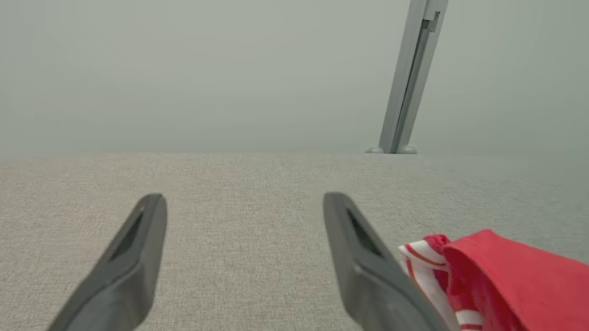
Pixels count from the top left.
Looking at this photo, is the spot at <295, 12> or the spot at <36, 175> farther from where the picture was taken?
The spot at <295, 12>

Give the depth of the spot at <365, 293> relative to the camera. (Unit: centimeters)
7.8 cm

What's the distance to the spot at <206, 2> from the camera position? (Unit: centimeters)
66.0 cm

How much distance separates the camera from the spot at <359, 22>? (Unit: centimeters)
71.4 cm

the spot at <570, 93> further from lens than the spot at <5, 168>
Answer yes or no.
Yes

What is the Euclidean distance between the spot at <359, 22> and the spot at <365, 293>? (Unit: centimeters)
70.2 cm

